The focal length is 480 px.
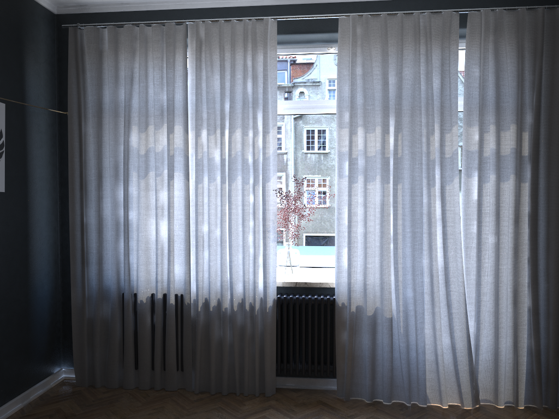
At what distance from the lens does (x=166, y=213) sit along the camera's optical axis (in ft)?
12.2

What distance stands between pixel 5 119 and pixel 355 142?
240 cm

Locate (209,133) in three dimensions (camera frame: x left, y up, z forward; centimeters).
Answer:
(51, 62, 356)

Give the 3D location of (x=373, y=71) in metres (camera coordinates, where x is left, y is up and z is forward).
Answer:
(-0.67, 1.04, 3.46)

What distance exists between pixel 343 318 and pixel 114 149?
2135mm

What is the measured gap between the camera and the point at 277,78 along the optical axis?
3.92 meters

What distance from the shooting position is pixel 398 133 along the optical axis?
3411 mm

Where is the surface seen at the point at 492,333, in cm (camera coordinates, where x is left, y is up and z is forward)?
(-151, -82, 344)

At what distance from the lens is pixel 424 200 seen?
11.3 ft

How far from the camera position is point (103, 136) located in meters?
3.72

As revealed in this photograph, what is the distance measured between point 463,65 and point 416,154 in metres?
0.95

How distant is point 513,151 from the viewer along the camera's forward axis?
3.38 meters

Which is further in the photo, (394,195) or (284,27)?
(284,27)

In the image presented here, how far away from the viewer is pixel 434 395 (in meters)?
3.45

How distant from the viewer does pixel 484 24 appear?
3326mm

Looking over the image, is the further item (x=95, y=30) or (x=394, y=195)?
(x=95, y=30)

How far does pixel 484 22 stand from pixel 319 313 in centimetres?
240

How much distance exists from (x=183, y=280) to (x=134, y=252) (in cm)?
44

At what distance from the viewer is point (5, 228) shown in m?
3.28

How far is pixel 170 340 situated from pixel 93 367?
27.6 inches
